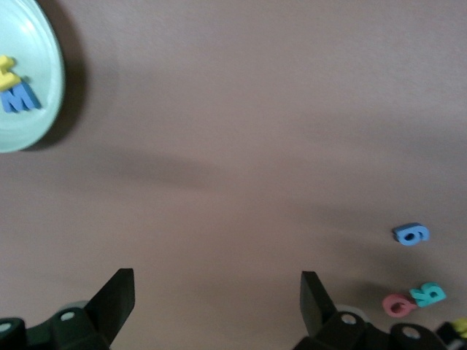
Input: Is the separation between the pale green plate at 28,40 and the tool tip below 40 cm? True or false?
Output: True
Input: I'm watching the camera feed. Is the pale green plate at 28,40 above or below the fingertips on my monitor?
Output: Above
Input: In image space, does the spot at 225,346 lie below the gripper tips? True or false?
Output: True
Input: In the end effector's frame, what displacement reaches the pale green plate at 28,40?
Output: Left by 20.9 cm, then up by 19.5 cm, then forward by 14.9 cm
